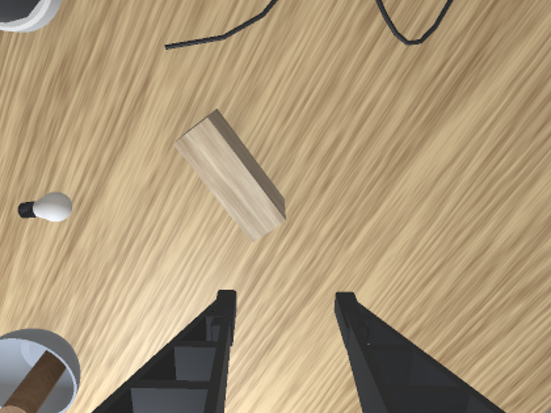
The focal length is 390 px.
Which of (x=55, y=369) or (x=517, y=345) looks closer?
(x=55, y=369)

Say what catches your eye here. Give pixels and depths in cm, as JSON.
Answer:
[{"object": "cylinder", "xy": [32, 392], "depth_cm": 40.2}, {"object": "bowl", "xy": [16, 362], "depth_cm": 47.0}, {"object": "block", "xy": [232, 176], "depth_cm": 33.6}, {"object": "bulb", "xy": [47, 207], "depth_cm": 37.6}]

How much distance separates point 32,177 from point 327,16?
332 millimetres

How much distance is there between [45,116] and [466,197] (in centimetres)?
42.6

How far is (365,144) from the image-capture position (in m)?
0.387

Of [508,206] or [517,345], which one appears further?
[517,345]

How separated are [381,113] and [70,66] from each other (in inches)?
11.62

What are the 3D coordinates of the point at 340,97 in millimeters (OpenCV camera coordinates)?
(60, -102, 370)

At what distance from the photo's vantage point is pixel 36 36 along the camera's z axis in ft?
1.140

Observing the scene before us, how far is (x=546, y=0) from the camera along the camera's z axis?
1.127 feet

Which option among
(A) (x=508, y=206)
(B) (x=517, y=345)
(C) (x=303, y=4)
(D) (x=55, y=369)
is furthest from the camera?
(B) (x=517, y=345)

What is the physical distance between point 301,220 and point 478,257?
0.632 ft

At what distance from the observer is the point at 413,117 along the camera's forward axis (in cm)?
37.8

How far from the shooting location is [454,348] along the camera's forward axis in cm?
47.5

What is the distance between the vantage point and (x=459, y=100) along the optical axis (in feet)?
1.222

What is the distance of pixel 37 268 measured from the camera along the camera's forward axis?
435 millimetres

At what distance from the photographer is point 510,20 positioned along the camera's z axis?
1.144ft

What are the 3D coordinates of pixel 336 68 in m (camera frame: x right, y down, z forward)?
(0.055, -0.126, 0.361)
